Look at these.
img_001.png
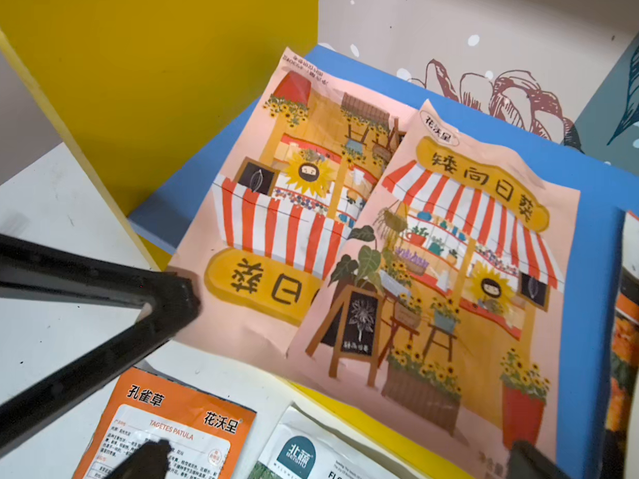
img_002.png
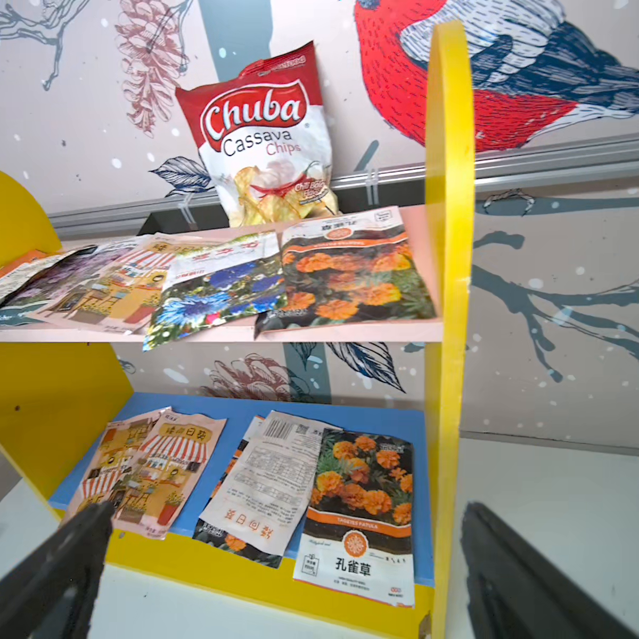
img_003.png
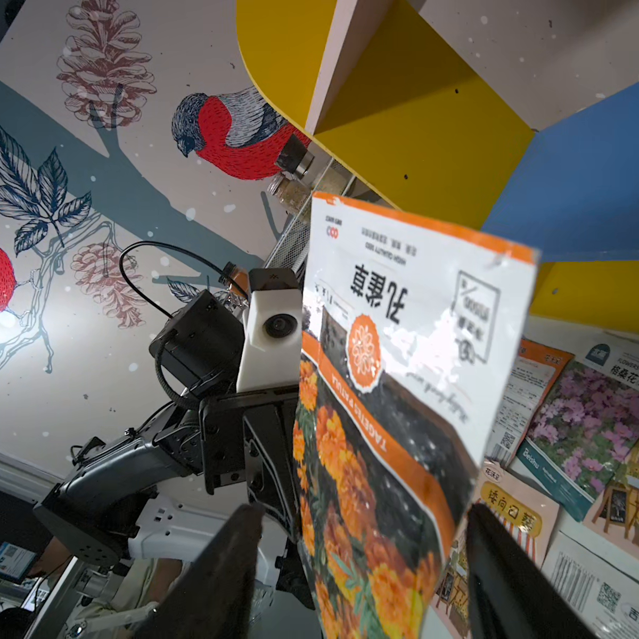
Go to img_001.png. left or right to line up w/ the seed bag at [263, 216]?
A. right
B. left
B
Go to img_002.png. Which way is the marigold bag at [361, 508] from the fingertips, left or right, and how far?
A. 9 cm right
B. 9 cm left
A
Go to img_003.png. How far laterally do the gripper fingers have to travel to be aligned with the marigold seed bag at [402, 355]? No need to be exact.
1 cm right
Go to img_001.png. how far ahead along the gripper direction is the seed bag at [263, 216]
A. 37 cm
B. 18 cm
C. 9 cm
C
